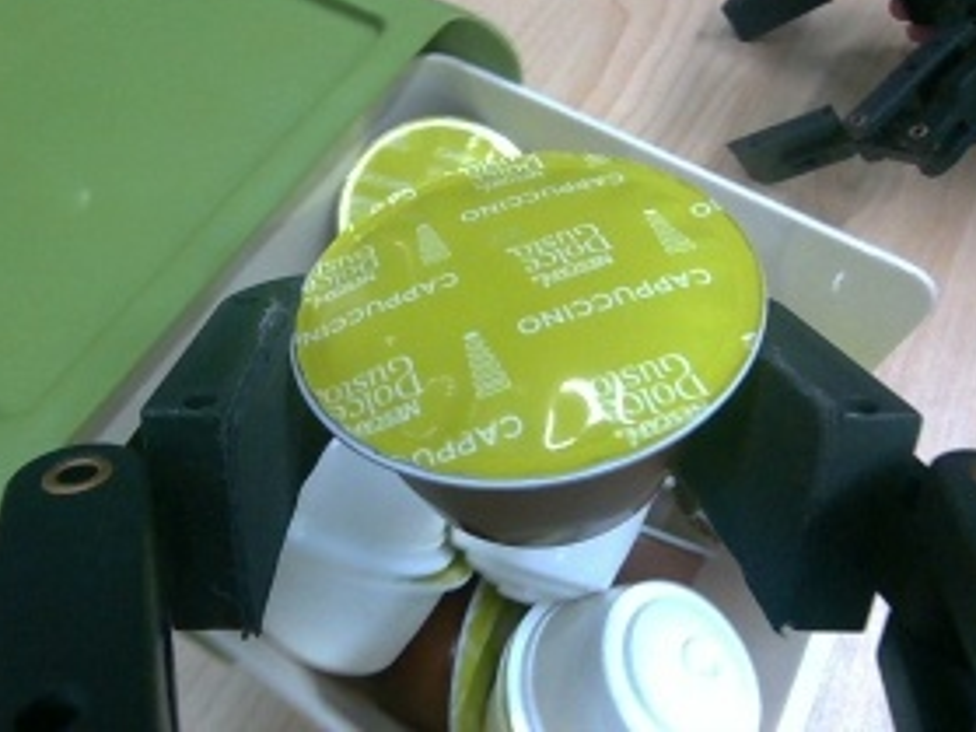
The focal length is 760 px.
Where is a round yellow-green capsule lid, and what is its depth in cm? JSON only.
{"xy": [529, 327], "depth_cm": 8.0}
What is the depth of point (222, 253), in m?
0.14
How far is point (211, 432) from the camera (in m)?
0.07
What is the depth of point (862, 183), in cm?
30.7
